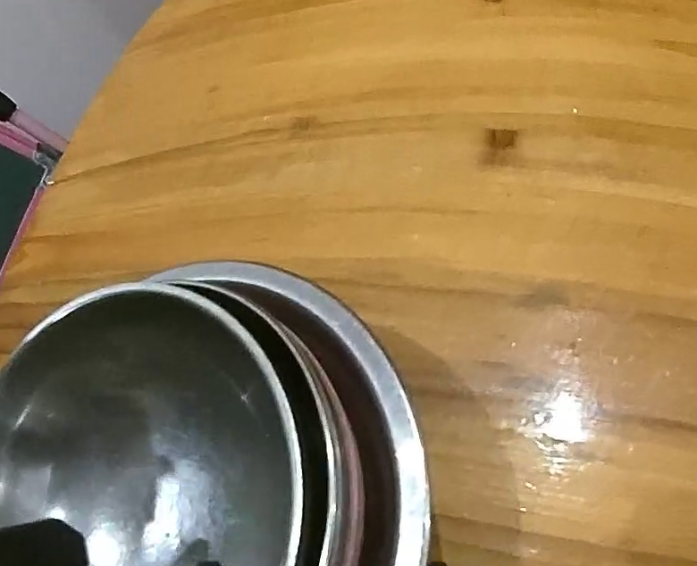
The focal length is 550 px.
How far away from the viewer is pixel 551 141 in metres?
0.214

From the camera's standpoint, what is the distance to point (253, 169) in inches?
10.26

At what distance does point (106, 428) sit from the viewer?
0.136 meters

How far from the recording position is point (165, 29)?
0.395 metres

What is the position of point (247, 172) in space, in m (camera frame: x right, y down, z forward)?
(-0.047, -0.055, 0.260)

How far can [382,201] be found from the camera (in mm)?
223

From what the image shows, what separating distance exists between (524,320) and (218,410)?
4.15 inches

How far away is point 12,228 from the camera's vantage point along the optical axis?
0.549m

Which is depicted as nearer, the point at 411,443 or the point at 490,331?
the point at 411,443

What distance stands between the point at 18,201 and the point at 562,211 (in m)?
0.591

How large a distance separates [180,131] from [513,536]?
0.885 feet

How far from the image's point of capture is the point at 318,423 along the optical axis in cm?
10.7

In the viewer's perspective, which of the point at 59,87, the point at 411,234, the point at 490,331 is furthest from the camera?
the point at 59,87

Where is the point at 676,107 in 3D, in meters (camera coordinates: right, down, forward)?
(0.143, -0.089, 0.206)

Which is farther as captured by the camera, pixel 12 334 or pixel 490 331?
pixel 12 334

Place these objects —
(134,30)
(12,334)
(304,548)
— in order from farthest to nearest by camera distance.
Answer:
(134,30)
(12,334)
(304,548)

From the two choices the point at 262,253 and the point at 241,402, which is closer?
the point at 241,402

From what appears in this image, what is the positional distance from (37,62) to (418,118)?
956 mm

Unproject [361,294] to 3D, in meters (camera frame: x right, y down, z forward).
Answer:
(0.005, 0.004, 0.203)

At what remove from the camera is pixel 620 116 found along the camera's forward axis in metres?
0.211

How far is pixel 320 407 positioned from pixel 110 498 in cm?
7.0

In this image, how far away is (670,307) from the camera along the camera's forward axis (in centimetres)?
16.4

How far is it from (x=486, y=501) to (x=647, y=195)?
0.131 m
